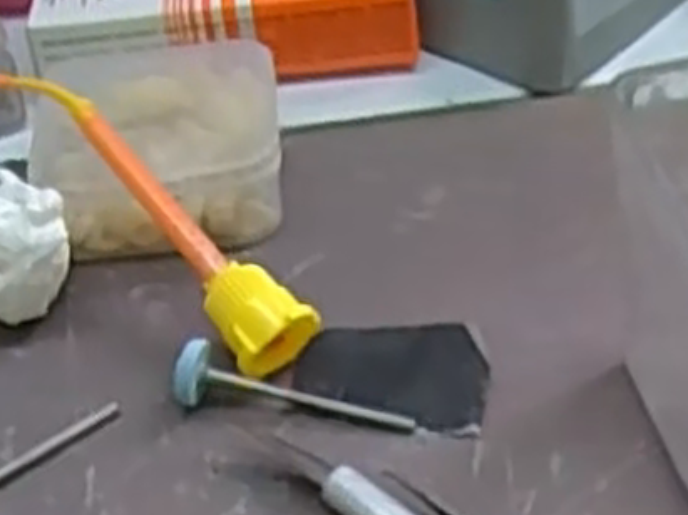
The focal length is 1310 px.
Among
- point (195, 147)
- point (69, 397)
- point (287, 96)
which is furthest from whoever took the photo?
point (287, 96)

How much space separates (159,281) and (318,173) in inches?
1.95

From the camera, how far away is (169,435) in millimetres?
251

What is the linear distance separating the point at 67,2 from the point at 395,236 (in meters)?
0.113

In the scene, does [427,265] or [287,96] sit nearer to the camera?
[427,265]

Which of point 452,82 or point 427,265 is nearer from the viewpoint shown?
point 427,265

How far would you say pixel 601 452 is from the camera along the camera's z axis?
241 millimetres

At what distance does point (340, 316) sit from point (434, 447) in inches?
1.57

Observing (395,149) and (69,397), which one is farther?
(395,149)

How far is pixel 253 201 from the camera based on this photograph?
0.294 meters

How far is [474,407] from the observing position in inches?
9.82

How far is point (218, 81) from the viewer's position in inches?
12.37

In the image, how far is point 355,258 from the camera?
0.941 feet

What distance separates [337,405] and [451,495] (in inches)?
1.20

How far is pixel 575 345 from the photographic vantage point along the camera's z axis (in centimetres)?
26.0

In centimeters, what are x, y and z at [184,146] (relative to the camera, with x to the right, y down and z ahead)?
(-3.6, -2.5, 30.0)

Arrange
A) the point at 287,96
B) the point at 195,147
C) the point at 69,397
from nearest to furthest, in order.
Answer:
1. the point at 69,397
2. the point at 195,147
3. the point at 287,96

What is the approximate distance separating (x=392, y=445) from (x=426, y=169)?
0.287 feet

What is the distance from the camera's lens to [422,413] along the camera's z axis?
249mm

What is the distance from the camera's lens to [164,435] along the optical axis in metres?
0.250

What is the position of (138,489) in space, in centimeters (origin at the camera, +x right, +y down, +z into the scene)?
(-3.8, 4.3, 24.1)

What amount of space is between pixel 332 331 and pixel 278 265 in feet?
0.080

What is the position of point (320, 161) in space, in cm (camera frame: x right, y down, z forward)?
(-0.6, -2.3, 31.7)
